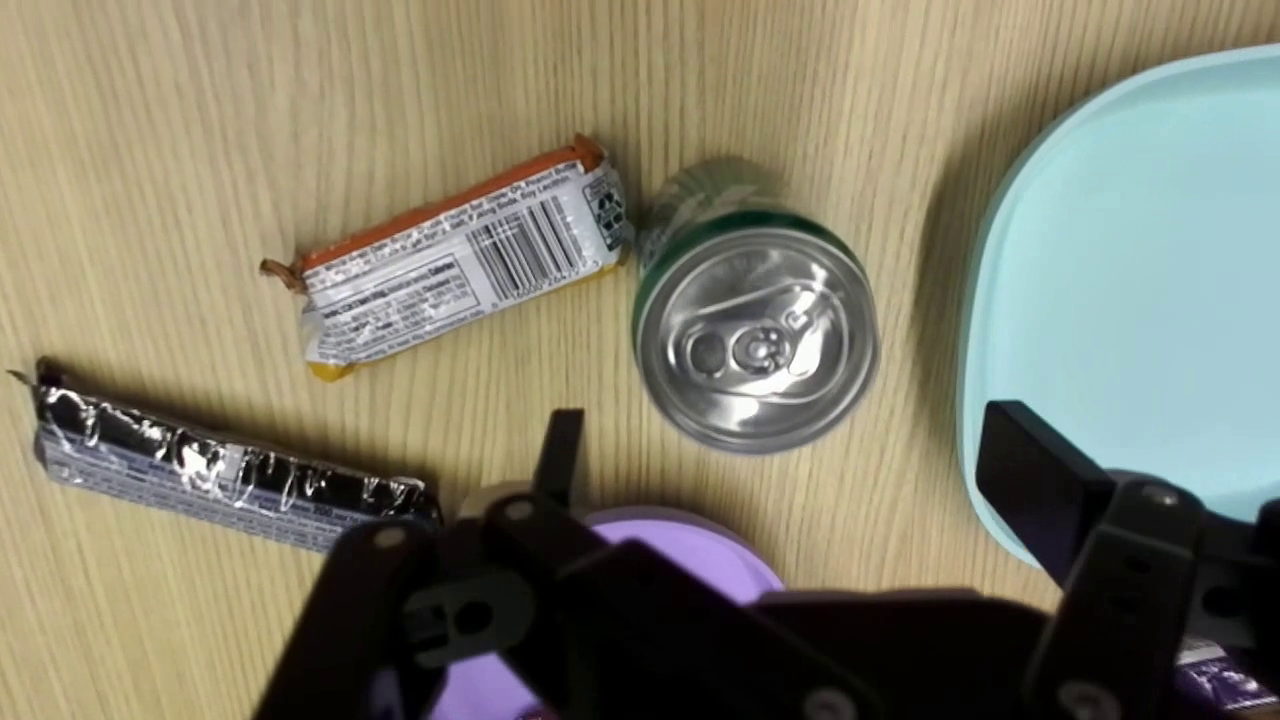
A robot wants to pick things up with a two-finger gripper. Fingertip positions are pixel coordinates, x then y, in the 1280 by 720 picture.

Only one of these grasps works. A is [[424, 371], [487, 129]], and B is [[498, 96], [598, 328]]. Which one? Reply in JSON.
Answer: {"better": "A", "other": "blocked"}

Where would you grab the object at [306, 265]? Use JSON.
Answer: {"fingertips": [[406, 171], [488, 337]]}

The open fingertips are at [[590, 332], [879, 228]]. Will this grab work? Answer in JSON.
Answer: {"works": true}

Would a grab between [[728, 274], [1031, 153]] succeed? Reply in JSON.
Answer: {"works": false, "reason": "finger_hits_object"}

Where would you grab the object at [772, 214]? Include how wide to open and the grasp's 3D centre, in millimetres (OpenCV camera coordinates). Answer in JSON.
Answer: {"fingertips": [[604, 364], [883, 242]], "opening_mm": 77, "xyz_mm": [24, -12, 187]}

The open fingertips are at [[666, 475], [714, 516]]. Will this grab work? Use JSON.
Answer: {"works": false, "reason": "finger_hits_object"}

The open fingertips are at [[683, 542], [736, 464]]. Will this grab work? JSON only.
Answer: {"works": true}

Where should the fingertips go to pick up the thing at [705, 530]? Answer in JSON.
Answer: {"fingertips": [[693, 549], [702, 449]]}

